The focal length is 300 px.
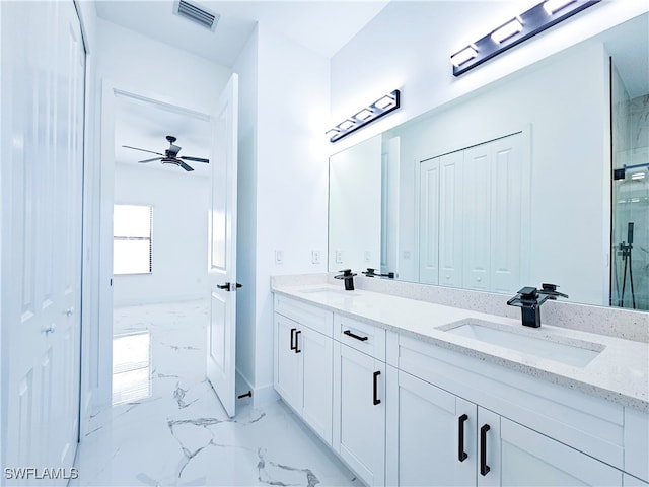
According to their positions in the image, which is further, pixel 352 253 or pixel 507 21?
pixel 352 253

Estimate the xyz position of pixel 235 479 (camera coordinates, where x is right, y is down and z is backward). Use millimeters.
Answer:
(-453, 1203, -1519)

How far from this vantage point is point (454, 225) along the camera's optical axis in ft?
5.52

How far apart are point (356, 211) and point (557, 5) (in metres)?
1.58

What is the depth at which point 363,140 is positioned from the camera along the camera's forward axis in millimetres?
2346

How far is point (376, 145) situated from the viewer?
7.35ft

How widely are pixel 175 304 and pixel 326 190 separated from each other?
15.7 feet

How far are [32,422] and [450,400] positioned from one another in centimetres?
136

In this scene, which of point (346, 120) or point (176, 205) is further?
point (176, 205)

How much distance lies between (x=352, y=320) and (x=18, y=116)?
1.39 metres

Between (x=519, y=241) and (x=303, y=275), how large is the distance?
5.11 ft

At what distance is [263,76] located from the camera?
2312mm

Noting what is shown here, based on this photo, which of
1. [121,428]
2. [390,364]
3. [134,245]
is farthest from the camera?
[134,245]

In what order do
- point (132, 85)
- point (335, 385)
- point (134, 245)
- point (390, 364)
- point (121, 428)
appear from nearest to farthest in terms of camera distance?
point (390, 364)
point (335, 385)
point (121, 428)
point (132, 85)
point (134, 245)

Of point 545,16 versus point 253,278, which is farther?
point 253,278

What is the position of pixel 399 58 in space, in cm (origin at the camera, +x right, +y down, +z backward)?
(51, -127, -204)

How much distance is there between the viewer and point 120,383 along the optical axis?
8.45 feet

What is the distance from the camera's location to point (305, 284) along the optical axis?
2471 mm

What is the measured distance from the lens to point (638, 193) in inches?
41.5

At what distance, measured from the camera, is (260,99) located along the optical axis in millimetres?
2299

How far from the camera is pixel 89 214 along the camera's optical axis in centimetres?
210

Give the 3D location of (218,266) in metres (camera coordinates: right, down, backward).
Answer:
(-0.85, 0.18, -2.38)

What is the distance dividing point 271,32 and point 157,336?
3.70 meters
